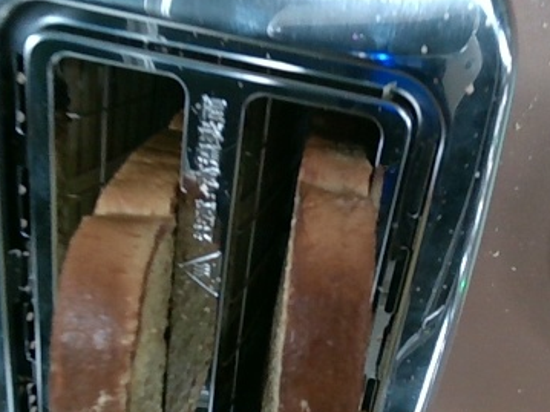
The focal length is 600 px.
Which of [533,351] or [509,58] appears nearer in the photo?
[509,58]

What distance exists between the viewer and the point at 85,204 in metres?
0.19

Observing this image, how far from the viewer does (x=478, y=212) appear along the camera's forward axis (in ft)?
0.51

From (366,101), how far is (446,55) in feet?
0.07

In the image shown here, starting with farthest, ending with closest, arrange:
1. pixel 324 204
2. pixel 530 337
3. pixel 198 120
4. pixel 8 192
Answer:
pixel 530 337, pixel 8 192, pixel 198 120, pixel 324 204

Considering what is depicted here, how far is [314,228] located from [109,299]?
5.0 centimetres

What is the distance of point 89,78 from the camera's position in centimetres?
17.8

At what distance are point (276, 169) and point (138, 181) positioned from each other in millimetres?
41

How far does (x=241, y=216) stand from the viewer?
175 millimetres

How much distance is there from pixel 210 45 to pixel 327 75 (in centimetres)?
3.0

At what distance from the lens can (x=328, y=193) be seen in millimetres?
141

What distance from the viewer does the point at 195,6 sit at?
15.2 cm

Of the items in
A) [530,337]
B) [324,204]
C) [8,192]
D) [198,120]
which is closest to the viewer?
[324,204]

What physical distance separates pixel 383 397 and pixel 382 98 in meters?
0.09

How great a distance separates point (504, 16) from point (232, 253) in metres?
0.10

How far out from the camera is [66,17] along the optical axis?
0.527 ft

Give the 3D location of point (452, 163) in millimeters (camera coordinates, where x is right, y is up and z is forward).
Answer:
(46, 11, 151)

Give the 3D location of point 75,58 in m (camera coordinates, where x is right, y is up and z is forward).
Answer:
(-0.052, 0.039, 0.171)

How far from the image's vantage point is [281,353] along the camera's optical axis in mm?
136

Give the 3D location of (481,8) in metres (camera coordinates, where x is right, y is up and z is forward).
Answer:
(0.048, 0.046, 0.139)

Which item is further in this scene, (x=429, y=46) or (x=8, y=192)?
(x=8, y=192)

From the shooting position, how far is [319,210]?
0.444ft

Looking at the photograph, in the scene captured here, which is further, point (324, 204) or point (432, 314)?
point (432, 314)
